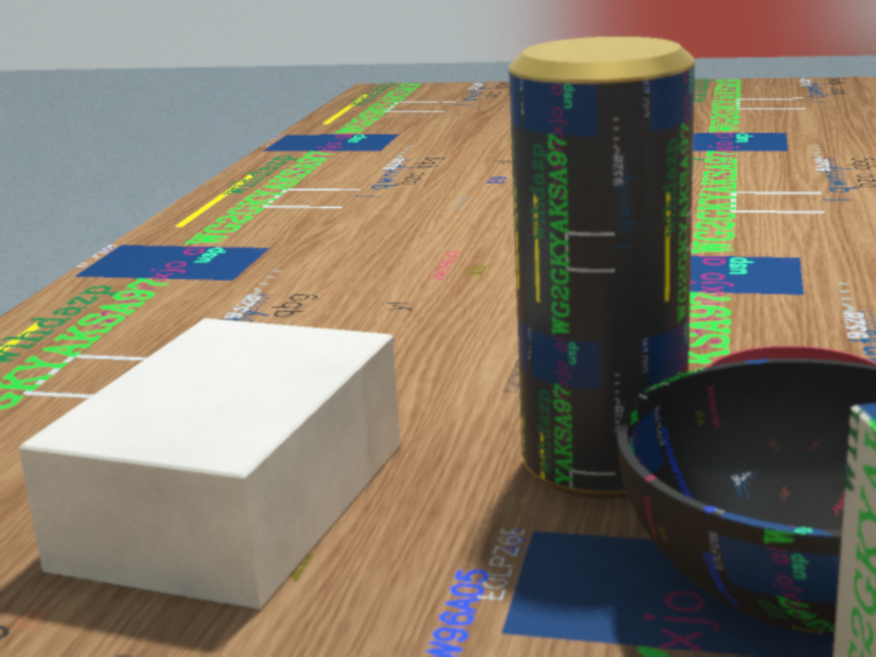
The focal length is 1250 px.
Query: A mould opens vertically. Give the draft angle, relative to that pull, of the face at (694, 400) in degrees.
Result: 9°
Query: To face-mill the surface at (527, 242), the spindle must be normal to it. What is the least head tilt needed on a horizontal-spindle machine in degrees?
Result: 0°
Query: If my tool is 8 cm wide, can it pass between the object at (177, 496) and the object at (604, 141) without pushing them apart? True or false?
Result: false
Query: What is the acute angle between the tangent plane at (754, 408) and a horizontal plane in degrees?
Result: 72°
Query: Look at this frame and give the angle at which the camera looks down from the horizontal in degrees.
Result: 21°
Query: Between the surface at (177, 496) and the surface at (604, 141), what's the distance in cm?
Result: 15 cm
